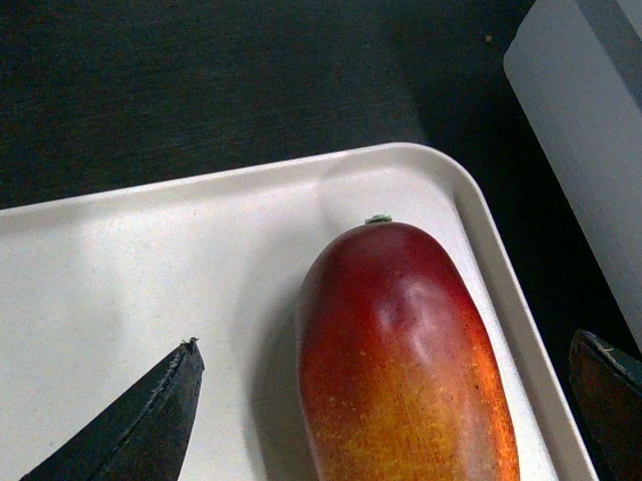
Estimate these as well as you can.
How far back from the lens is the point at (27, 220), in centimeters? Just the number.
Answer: 18.6
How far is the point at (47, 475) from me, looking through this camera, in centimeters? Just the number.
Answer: 6.6
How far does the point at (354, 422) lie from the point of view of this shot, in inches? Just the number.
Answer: 4.3
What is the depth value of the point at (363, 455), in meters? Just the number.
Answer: 0.108
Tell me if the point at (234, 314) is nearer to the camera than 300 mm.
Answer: yes
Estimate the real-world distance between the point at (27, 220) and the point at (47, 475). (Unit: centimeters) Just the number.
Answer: 14.8
